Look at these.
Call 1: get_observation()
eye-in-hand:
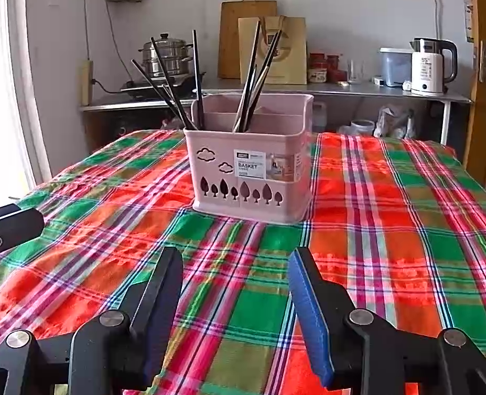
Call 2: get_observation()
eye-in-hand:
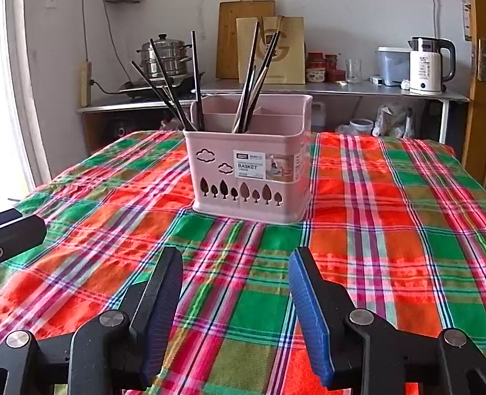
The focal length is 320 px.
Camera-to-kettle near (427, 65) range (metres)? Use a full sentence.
From the viewpoint of this photo, the kettle near (427, 65) is 1.057 m away.
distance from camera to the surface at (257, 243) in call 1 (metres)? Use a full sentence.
The depth of the surface at (257, 243) in call 1 is 0.351 m.
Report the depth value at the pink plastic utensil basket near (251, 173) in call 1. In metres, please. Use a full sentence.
From where the picture was taken, the pink plastic utensil basket near (251, 173) in call 1 is about 0.373 m away.
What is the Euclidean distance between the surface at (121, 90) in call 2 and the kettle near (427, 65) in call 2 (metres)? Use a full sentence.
As the crow flies, the surface at (121, 90) in call 2 to the kettle near (427, 65) in call 2 is 1.369 m.
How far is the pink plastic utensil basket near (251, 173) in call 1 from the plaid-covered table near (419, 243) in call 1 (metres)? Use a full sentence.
A straight line from the pink plastic utensil basket near (251, 173) in call 1 to the plaid-covered table near (419, 243) in call 1 would be 0.209 m long.
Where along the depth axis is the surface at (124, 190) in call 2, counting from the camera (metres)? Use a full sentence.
Along the camera's viewing axis, the surface at (124, 190) in call 2 is 0.476 m out.
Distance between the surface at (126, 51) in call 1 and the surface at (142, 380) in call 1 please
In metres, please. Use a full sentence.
The straight-line distance between the surface at (126, 51) in call 1 and the surface at (142, 380) in call 1 is 2.016 m.
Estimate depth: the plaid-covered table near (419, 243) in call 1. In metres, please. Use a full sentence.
The plaid-covered table near (419, 243) in call 1 is at a depth of 0.315 m.
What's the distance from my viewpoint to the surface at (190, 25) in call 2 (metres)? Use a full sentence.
By my estimate, the surface at (190, 25) in call 2 is 1.631 m from the camera.
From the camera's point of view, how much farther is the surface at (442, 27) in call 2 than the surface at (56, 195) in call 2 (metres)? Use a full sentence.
From the camera, the surface at (442, 27) in call 2 is more distant than the surface at (56, 195) in call 2 by 0.830 m.
